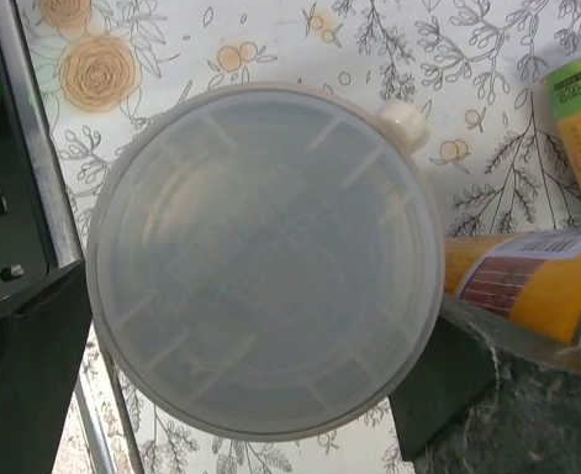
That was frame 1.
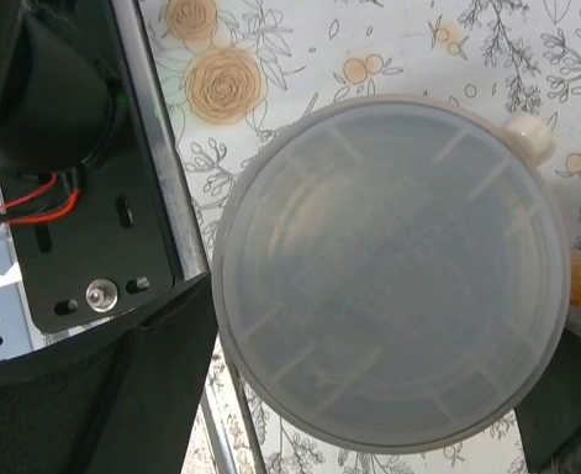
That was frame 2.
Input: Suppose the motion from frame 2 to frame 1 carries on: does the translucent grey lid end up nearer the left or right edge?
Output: left
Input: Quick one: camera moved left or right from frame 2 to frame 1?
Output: right
